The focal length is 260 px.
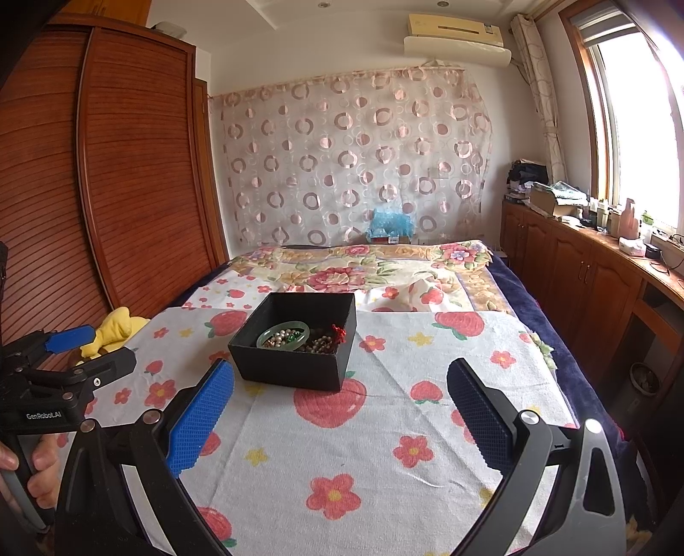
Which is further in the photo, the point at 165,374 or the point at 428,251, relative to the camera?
the point at 428,251

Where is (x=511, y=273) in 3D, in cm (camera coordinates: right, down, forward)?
(80.5, -7.0, 105.9)

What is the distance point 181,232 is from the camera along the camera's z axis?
1101 mm

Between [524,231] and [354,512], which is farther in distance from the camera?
[524,231]

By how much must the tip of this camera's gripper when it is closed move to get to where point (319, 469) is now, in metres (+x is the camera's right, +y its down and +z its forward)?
(-0.020, 0.123, 0.062)

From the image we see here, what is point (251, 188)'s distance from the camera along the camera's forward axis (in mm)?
2102

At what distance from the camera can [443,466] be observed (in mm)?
177

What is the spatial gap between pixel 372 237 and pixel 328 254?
0.686 metres

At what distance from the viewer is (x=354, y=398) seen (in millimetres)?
265

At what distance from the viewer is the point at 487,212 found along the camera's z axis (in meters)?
1.887

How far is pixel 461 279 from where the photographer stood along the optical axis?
1.093 meters

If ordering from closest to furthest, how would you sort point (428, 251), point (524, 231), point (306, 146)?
1. point (428, 251)
2. point (524, 231)
3. point (306, 146)

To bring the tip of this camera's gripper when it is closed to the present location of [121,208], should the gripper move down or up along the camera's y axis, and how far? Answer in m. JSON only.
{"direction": "up", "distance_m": 0.346}

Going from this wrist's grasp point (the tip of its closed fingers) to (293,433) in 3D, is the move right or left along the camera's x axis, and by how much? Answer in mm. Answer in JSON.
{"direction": "left", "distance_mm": 48}

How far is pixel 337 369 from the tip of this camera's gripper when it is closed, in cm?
13.5

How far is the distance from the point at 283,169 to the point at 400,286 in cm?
155.4

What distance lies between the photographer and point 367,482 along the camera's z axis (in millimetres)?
176

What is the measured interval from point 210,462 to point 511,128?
8.277 feet

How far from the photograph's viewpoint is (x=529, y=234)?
4.835 feet

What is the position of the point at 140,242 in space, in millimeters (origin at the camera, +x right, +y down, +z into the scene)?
(-825, -187, 842)

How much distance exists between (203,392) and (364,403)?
0.689ft

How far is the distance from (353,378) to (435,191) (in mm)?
1981

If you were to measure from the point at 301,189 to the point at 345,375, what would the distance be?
2017 mm

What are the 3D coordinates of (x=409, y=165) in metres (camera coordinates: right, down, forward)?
(0.543, -0.969, 1.868)

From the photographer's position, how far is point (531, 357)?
0.884 feet

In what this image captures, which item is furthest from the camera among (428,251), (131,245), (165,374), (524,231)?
(524,231)
